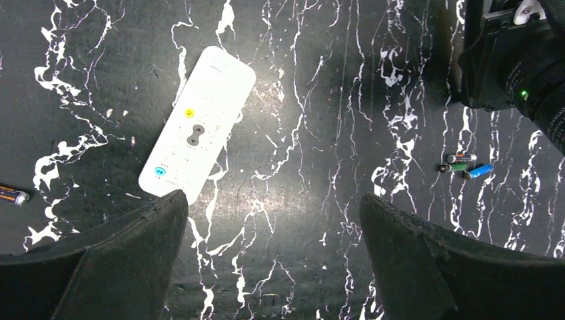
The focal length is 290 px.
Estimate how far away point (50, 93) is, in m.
0.217
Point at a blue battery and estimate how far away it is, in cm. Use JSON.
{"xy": [479, 171], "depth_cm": 38.5}
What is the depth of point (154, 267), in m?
0.110
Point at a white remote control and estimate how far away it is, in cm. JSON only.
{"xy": [198, 133], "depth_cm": 23.7}
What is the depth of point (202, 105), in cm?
23.6
